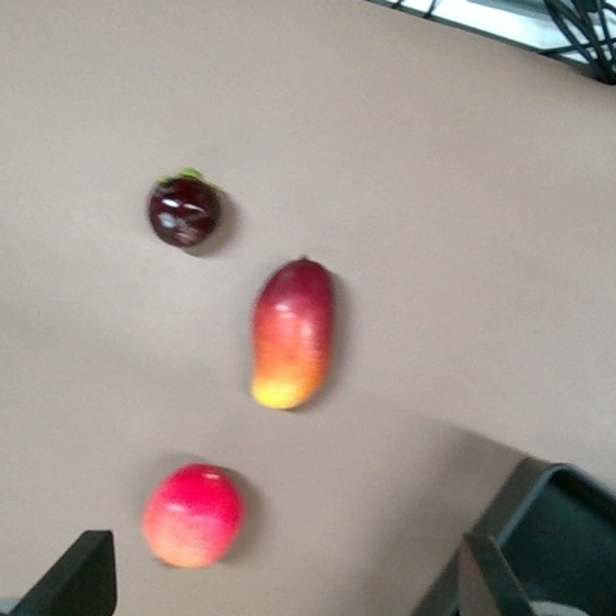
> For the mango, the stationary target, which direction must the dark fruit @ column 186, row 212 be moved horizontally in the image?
right
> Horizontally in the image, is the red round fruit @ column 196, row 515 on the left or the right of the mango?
left
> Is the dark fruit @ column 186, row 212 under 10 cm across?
yes
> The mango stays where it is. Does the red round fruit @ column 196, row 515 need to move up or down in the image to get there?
up
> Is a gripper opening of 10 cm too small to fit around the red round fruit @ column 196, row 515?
no
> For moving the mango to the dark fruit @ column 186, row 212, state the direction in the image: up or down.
up
